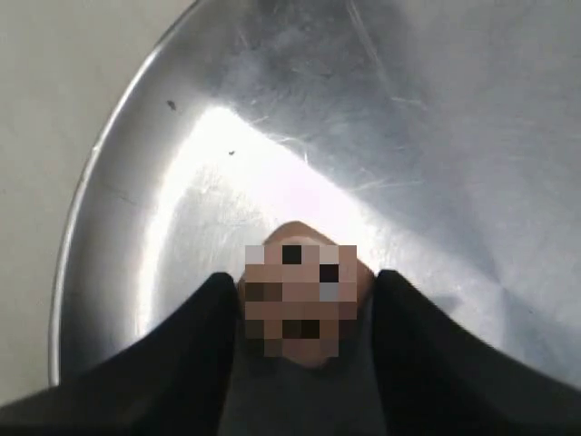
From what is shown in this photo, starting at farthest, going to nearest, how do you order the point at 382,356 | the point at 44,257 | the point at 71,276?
the point at 44,257
the point at 71,276
the point at 382,356

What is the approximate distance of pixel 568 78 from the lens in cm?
14.6

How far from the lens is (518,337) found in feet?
0.428

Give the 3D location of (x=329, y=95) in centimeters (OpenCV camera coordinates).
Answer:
(1.4, -3.6, 15.3)

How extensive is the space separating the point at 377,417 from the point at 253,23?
0.131 metres

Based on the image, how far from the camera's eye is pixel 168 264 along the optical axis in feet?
0.469

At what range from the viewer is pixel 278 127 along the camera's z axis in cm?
15.1

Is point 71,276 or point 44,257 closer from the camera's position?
point 71,276

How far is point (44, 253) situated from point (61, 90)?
0.063m

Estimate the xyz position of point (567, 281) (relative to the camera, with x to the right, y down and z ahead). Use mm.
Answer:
(82, 24, 132)

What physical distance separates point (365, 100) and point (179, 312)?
9.6 centimetres

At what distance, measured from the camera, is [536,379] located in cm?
6.7

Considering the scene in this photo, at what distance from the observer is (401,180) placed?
0.472 feet

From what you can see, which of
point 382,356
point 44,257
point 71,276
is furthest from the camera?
point 44,257

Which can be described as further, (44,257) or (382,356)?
(44,257)

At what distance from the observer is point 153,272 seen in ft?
0.465

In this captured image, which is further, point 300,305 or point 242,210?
point 242,210

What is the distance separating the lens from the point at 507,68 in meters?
0.149

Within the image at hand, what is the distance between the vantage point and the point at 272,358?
0.430 ft

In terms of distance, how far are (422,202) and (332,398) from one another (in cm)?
6.5

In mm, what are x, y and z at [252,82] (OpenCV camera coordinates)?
(-13, -41, 156)

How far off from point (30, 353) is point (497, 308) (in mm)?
147
